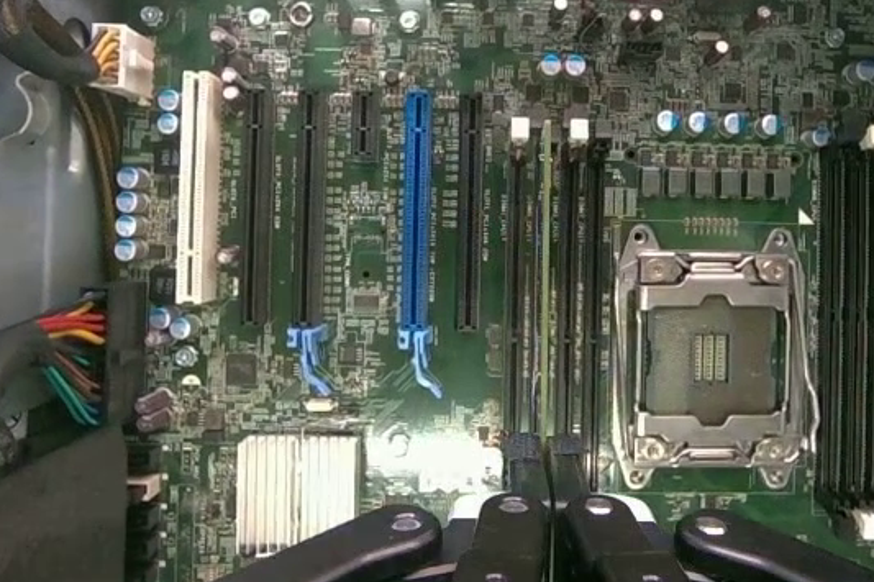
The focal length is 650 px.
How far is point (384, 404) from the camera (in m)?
0.25
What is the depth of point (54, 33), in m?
0.21
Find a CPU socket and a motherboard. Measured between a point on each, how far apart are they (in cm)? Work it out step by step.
CPU socket: at (714, 387), depth ≈ 25.5 cm
Motherboard: at (440, 227), depth ≈ 25.5 cm
Gap across the image ≈ 12.6 cm
Depth gap = 25.5 - 25.5 = 0.0 cm
Distance = √(gap across the image² + depth gap²) = √(12.6² + 0.0²) = 12.6 cm
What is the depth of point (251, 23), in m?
0.25
